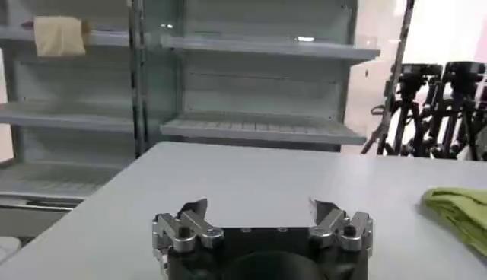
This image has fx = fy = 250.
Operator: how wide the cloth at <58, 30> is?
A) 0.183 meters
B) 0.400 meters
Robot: A) 0.183 meters
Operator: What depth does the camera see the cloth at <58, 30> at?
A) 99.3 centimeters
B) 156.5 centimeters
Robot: A) 99.3 centimeters
